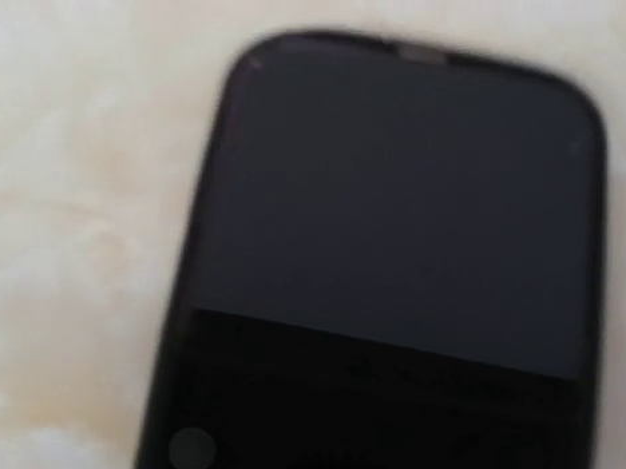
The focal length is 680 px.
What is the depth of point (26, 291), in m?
0.126
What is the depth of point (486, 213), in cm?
12.5
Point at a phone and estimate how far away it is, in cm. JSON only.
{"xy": [361, 468], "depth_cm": 11.6}
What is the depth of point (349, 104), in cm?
12.8
